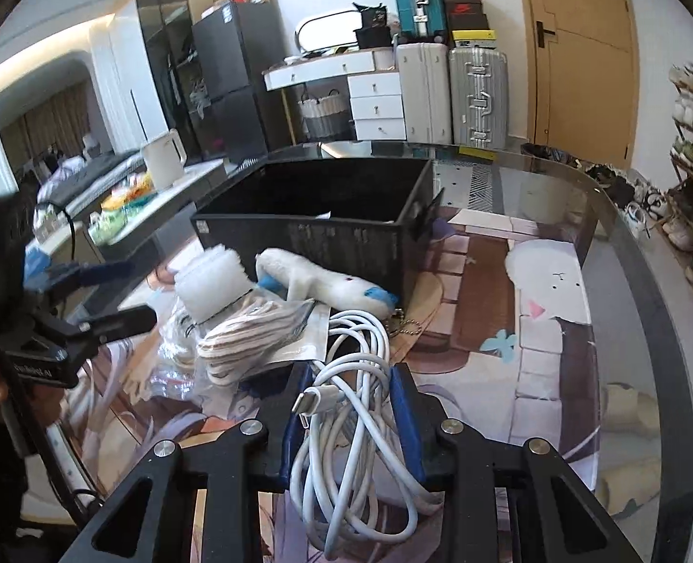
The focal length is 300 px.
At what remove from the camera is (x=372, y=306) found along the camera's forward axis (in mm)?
156

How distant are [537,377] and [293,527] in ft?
0.535

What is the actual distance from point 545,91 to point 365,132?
138.2 cm

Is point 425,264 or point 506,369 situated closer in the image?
point 506,369

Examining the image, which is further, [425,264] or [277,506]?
[425,264]

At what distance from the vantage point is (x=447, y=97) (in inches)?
56.71

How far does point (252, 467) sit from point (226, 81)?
102.20 inches

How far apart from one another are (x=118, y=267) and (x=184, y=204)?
34.20 inches

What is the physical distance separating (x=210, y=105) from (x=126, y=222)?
1.955m

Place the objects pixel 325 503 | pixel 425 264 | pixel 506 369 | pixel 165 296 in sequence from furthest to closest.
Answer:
1. pixel 165 296
2. pixel 425 264
3. pixel 506 369
4. pixel 325 503

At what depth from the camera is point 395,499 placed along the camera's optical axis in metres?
0.113

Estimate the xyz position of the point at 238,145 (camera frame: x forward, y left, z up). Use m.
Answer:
(2.240, 0.929, 1.184)

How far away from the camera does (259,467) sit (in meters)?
0.063

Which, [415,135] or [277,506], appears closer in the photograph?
[277,506]

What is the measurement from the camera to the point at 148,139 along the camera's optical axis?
257.0 cm

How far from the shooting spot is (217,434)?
15.1 cm

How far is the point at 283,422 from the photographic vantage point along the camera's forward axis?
8.0 cm

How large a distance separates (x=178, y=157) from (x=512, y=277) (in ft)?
4.091

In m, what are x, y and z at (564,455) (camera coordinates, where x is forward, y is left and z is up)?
(0.107, -0.119, -0.093)

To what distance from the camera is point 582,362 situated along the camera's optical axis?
0.146 meters

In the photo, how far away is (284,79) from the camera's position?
5.663ft

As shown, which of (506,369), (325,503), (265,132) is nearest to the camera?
(325,503)

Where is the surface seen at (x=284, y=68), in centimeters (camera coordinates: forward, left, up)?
(165.7, 43.9, 151.6)
